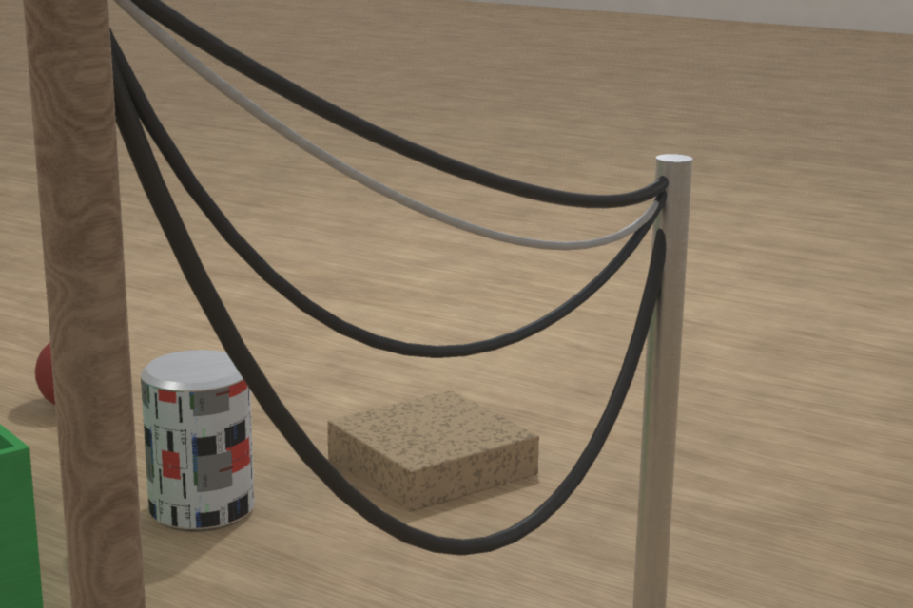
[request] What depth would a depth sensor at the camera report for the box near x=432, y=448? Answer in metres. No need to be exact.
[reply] Depth: 1.1 metres.
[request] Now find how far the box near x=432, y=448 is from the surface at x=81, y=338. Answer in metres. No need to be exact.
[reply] About 0.6 metres.
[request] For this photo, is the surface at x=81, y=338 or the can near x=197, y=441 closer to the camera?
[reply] The surface at x=81, y=338, it seems.
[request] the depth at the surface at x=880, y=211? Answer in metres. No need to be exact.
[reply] The depth is 1.9 metres.
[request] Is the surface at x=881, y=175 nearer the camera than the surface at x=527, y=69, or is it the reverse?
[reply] The surface at x=881, y=175 is closer to the camera.
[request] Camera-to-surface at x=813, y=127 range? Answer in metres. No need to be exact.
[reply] Close to 2.5 metres.
